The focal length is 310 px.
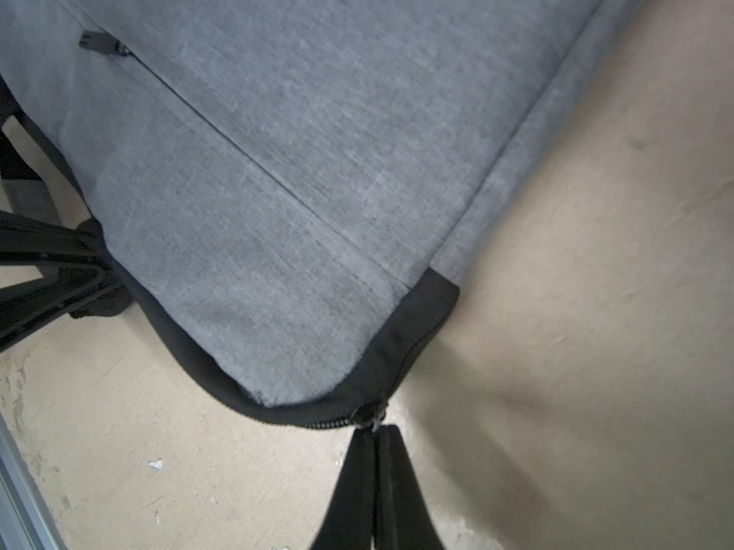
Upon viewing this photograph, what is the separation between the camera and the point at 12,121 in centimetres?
20.6

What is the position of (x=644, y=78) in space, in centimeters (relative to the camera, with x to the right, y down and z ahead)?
(8.9, -5.9, 9.6)

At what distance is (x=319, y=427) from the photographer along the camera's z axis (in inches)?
4.63

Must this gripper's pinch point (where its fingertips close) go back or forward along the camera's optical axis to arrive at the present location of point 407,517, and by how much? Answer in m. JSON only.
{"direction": "back", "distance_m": 0.033}

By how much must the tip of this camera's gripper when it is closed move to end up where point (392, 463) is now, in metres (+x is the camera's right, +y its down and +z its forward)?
(0.003, -0.007, -0.019)

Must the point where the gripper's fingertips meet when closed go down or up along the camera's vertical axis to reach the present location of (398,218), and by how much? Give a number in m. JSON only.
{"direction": "up", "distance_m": 0.066}

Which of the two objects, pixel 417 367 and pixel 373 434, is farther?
pixel 417 367

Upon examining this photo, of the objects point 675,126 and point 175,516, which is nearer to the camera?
point 675,126

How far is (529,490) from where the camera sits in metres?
0.102

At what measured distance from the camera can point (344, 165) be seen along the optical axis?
9.7 centimetres

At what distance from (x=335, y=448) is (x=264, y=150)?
0.365 feet

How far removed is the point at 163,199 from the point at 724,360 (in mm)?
205

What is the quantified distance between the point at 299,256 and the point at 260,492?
106 millimetres

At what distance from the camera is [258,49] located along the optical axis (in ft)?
0.360

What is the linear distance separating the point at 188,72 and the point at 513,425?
17.3cm

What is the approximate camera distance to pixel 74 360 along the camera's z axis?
0.650ft

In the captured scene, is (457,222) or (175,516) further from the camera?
(175,516)

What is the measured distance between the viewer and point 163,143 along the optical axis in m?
0.134

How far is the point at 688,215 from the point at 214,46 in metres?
0.170

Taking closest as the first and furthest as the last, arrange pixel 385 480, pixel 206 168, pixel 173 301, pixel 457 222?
pixel 385 480, pixel 457 222, pixel 206 168, pixel 173 301

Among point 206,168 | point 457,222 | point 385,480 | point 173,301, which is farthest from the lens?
point 173,301

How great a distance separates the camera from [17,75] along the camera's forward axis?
0.184 m

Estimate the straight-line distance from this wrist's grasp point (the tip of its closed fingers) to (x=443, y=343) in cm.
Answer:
3.9

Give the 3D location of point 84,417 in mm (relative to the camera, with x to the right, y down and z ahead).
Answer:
(-169, 79, 190)

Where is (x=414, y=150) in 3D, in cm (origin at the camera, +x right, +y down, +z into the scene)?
(1.4, -3.5, 9.1)

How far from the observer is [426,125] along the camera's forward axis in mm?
90

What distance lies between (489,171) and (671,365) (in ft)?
0.255
